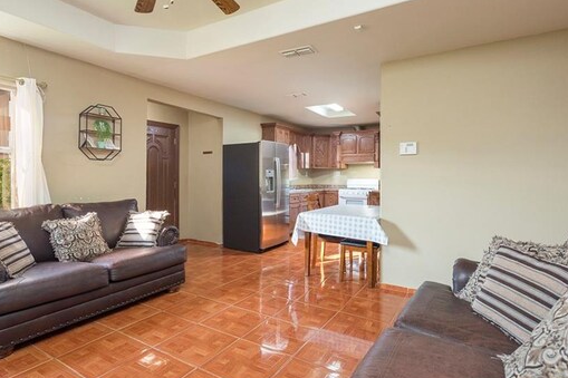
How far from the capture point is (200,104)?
15.8 ft

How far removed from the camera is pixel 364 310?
2.91 meters

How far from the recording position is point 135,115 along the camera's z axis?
3931 mm

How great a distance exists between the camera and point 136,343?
2.22 metres

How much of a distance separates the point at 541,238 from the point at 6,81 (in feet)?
16.1

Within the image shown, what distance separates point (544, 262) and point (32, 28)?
12.6ft

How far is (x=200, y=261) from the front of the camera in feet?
14.5

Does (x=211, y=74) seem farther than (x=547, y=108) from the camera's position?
Yes

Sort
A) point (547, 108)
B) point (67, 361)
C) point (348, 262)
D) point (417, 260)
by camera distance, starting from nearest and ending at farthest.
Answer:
point (67, 361) → point (547, 108) → point (417, 260) → point (348, 262)

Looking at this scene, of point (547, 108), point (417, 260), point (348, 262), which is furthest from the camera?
point (348, 262)

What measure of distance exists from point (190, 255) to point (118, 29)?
3.08 m

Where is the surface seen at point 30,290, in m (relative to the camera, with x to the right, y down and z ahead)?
(-1.70, 0.68, 2.07)

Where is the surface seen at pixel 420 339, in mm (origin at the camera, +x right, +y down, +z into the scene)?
(597, 665, 1466)

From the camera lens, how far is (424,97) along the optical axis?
129 inches

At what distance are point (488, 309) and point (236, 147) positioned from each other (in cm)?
401

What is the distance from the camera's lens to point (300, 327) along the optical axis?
2.55 m

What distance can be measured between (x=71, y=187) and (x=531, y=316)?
12.6ft

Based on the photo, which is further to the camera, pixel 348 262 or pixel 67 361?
pixel 348 262

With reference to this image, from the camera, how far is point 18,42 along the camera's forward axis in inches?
111

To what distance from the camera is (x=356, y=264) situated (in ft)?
14.3

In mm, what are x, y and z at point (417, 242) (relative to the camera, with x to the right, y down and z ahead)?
(1354, 543, 3352)

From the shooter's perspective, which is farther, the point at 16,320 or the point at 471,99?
the point at 471,99

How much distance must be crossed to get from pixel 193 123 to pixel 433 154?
12.8ft
